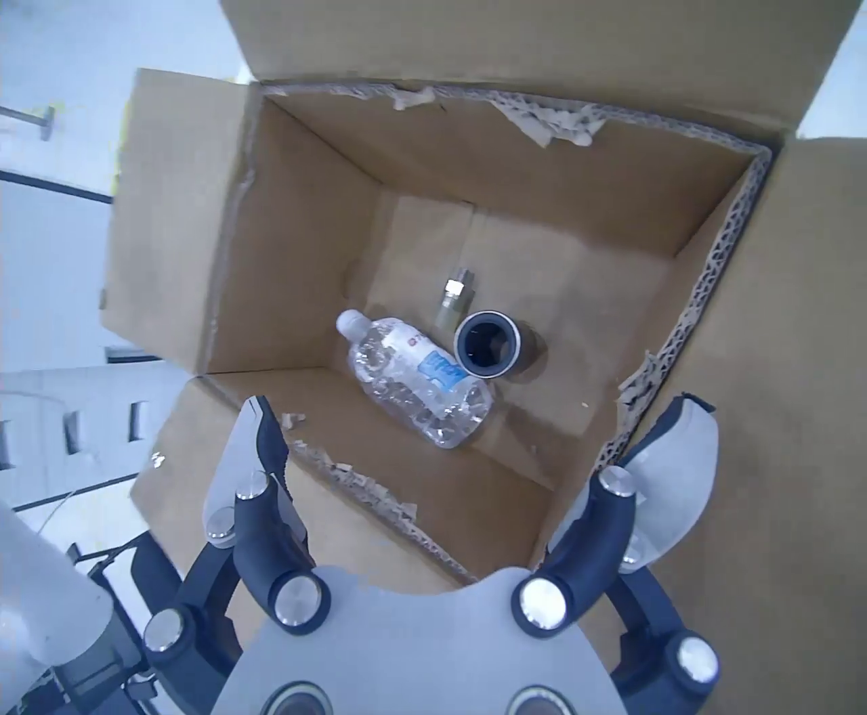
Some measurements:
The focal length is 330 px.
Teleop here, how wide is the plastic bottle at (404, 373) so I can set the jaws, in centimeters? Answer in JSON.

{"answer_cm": 8}

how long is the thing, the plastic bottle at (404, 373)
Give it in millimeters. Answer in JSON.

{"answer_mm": 181}

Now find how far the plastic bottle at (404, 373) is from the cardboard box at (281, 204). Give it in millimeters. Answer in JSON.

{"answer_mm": 185}

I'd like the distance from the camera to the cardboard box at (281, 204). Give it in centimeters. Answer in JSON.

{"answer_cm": 28}

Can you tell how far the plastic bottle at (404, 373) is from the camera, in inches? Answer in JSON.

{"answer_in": 13}

